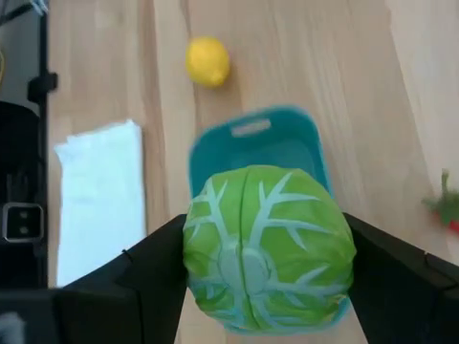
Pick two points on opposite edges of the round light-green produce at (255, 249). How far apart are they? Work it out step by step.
True size ≈ 4.4 cm
Opposite edges: (184, 249), (355, 249)
Size in pixels = 355 − 184 = 171 px
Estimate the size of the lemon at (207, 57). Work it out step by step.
True size ≈ 4.4 cm
Opposite edges: (207, 37), (207, 85)
Size in pixels = 85 − 37 = 48 px
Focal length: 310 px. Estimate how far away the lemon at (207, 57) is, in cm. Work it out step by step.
Depth = focal length × true size ÷ size in pixels = 310 × 4.4 ÷ 48 = 28.4 cm
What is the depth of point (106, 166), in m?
0.347
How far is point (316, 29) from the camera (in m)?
0.285
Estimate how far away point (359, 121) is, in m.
0.259
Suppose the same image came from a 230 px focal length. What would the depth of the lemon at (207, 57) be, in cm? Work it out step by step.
Depth = focal length × true size ÷ size in pixels = 230 × 4.4 ÷ 48 = 21.1 cm
